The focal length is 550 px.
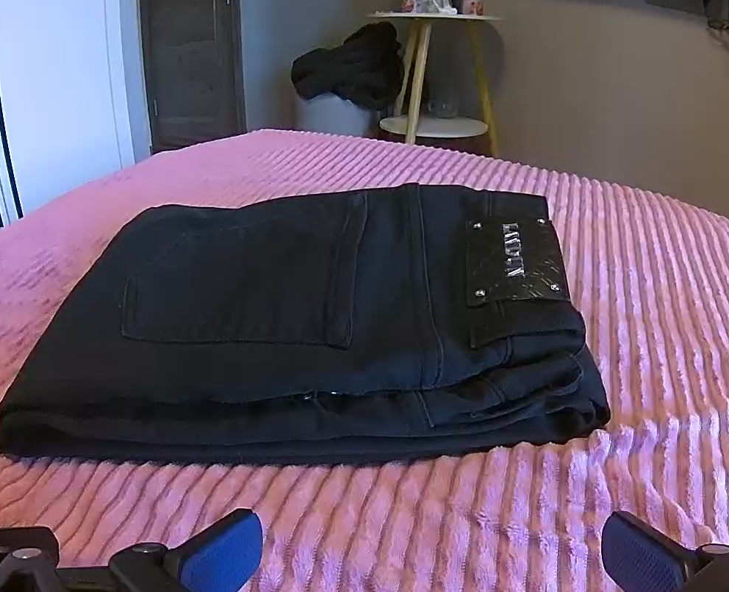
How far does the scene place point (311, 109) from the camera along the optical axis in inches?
88.68

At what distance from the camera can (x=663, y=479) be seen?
0.21m

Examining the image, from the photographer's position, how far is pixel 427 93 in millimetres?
2270

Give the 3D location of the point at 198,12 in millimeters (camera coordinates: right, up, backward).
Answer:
(-1029, 1737, -2926)

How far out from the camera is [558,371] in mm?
251

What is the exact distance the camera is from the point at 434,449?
0.24 metres

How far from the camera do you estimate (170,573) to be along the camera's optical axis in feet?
0.27

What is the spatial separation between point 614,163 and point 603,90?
30.0 centimetres

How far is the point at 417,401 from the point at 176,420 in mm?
119

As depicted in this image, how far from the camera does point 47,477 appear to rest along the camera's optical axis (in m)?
0.26

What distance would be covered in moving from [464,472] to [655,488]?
8.9 cm

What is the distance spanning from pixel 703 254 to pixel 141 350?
42.1 cm

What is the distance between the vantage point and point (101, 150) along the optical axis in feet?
5.21

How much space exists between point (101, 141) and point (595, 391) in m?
1.73

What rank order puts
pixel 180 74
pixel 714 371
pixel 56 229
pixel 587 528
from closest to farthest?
pixel 587 528, pixel 714 371, pixel 56 229, pixel 180 74

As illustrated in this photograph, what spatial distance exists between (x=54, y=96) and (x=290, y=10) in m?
1.61

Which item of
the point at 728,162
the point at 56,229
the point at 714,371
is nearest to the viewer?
the point at 714,371

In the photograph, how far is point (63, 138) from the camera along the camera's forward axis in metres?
1.45

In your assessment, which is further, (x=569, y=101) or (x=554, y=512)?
(x=569, y=101)

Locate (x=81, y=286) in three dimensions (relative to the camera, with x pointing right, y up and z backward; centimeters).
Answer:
(-19.9, 1.4, -35.4)

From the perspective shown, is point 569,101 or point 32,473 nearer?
point 32,473

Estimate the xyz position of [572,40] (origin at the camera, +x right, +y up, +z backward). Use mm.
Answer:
(774, 1051, -1919)
